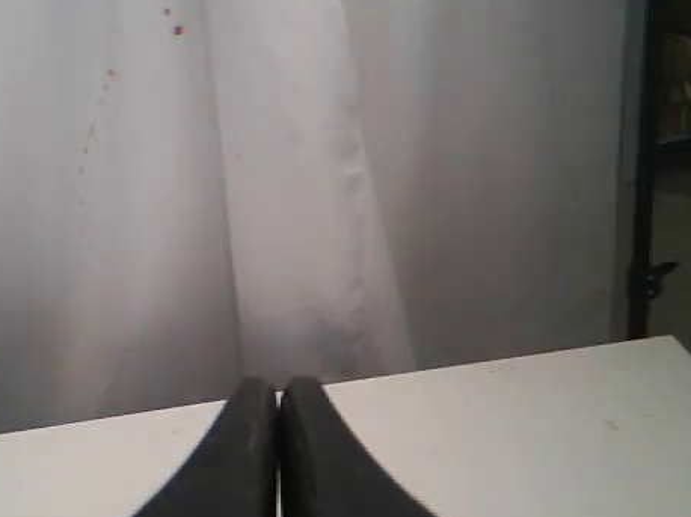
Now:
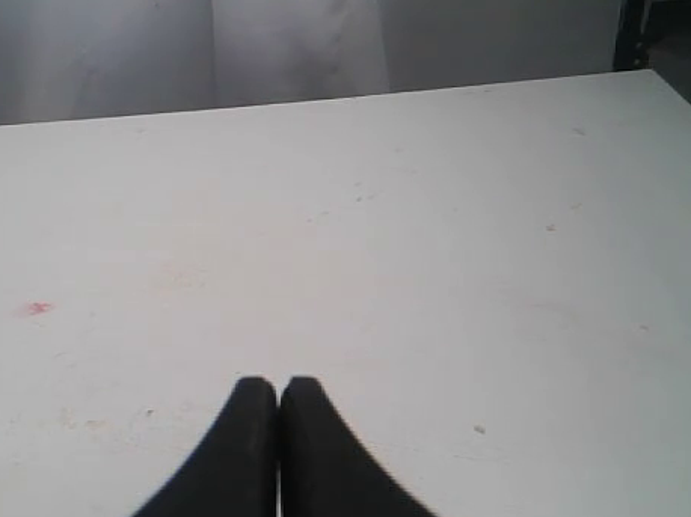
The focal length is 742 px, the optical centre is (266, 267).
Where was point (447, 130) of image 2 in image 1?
[487, 433]
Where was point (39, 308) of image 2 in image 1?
out of view
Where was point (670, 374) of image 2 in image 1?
out of view
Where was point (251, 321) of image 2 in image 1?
out of view
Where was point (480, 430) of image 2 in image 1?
out of view
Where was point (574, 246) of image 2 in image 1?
out of view
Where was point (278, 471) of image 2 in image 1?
on the gripper
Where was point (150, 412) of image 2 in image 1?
out of view
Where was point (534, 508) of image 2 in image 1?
out of view
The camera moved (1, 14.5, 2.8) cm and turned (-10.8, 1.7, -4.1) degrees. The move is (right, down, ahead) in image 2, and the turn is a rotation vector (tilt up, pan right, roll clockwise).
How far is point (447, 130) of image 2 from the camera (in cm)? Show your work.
Same point in image 1: (487, 433)
Lens distortion: small
Without the rotation = (487, 433) rotated by (10.8, -1.7, 4.1) degrees = (451, 304)
Shift in y = 304 - 130 = 174 px
Pixels from centre = 304 - 267 = 37 px
Depth = (focal length · move down - pixels from centre · move ahead) / shift = (742 · 14.5 - 37 · 2.8) / 174 = (10759 - 103.6) / 174 = 10655.4 / 174 = 61.2 cm
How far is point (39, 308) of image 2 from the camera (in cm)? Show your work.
Same point in image 1: out of view, so can't triangulate
Depth by eye ≈ 46.2 cm
